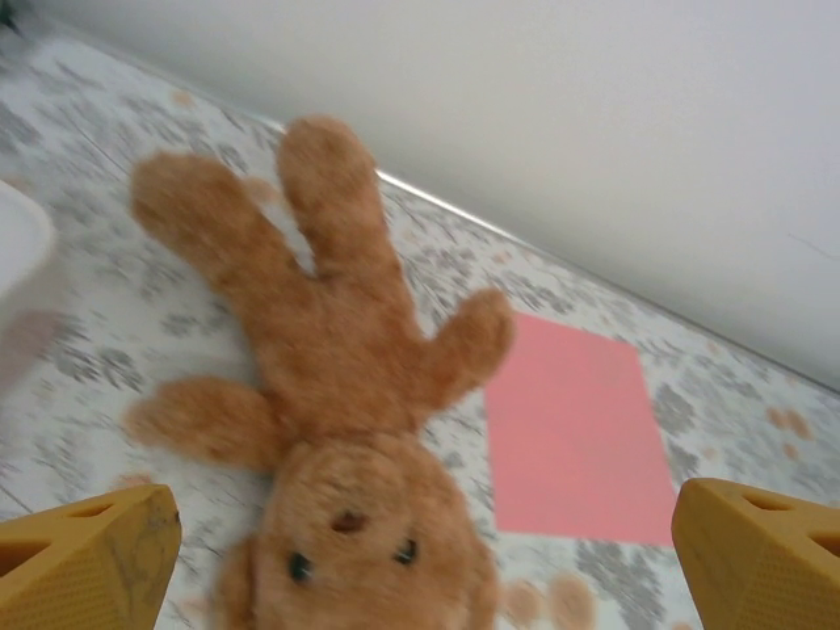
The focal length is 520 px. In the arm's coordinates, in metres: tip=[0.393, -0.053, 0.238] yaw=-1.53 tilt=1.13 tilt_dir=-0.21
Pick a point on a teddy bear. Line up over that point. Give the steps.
Teddy bear: pixel (365, 541)
Where the gripper would land: (232, 617)
Gap right in the image ~ 0.041 m
Gap up in the image ~ 0.025 m
Image right, in the arm's axes = (cos(yaw), sin(yaw)) = (cos(-1.53), sin(-1.53)) = (0.041, -0.999)
Image up, in the arm's axes = (-sin(yaw), cos(yaw)) = (0.999, 0.041)
Move = gap right * image right + gap up * image up = 0.041 * (0.041, -0.999) + 0.025 * (0.999, 0.041) = (0.027, -0.040) m
New position = tip + move = (0.393, -0.053) + (0.027, -0.040) = (0.420, -0.093) m
Distance to move = sqrt(0.027**2 + (-0.040)**2) = 0.048 m
Lined up already (within 0.02 m)? 0.048 >= 0.02, so no
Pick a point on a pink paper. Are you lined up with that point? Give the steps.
Pink paper: pixel (579, 465)
Where the gripper would land: (232, 617)
Gap right in the image ~ 0.257 m
Gap up in the image ~ 0.120 m
Image right, in the arm's axes = (cos(yaw), sin(yaw)) = (cos(-1.53), sin(-1.53)) = (0.041, -0.999)
Image up, in the arm's axes = (-sin(yaw), cos(yaw)) = (0.999, 0.041)
Move = gap right * image right + gap up * image up = 0.257 * (0.041, -0.999) + 0.120 * (0.999, 0.041) = (0.130, -0.252) m
New position = tip + move = (0.393, -0.053) + (0.130, -0.252) = (0.523, -0.305) m
Distance to move = sqrt(0.130**2 + (-0.252)**2) = 0.284 m
Lined up (within 0.02 m)? 0.284 >= 0.02, so no
